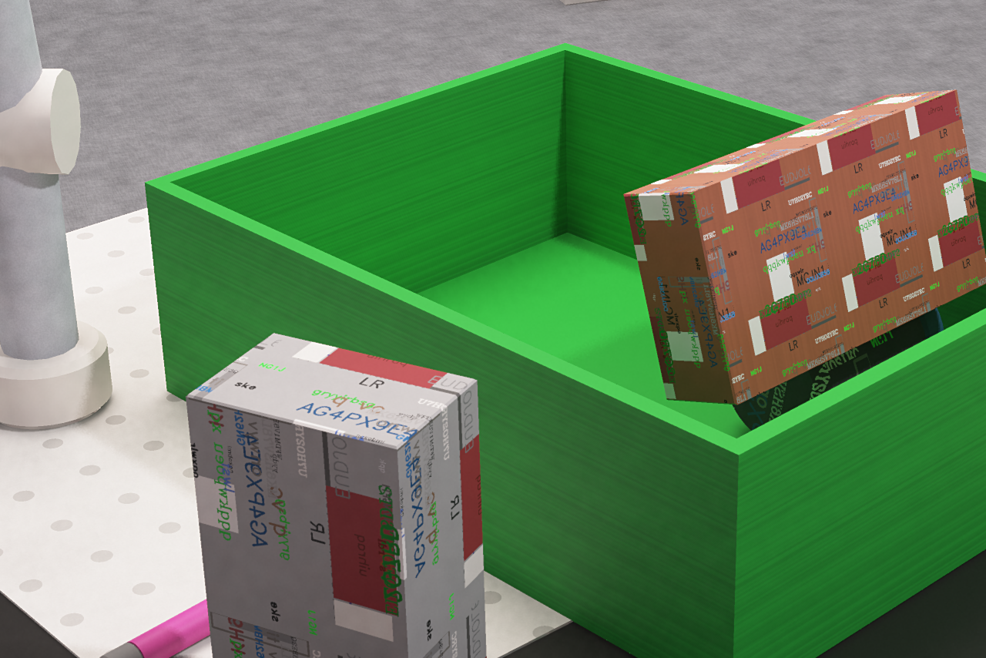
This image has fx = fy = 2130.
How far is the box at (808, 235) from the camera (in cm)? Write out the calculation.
True span ≈ 10.3 cm
Endpoints: (771, 138), (851, 348)
Span in the image = √((851 − 771)² + (348 − 138)²) = 225 px
Distance from the camera = focal length × true span / span in the image = 2130 × 10.3 / 225 = 97.5 cm
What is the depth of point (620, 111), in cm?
123.4
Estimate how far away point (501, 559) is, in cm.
95.6
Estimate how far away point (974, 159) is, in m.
3.709
